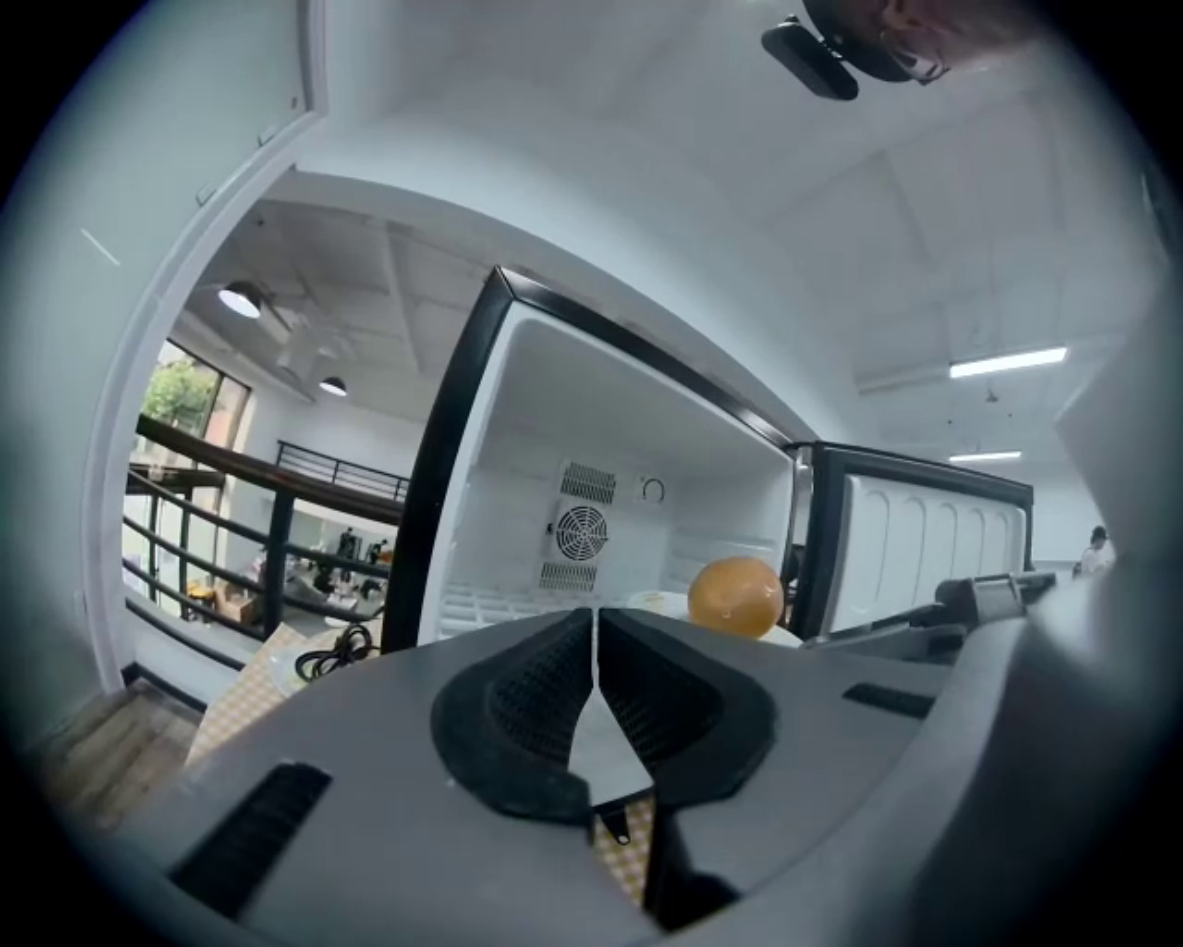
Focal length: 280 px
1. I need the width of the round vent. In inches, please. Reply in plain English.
Something like 3.2 inches.
